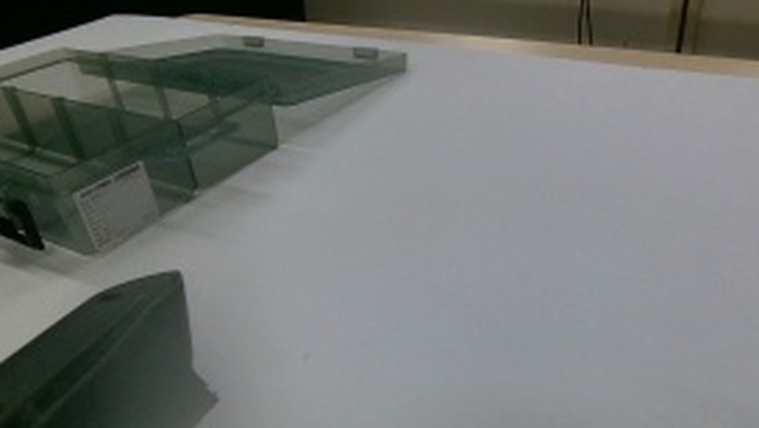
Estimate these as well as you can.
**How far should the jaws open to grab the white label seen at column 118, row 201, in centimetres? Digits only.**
3.2

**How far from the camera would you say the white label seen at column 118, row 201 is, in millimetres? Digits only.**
265

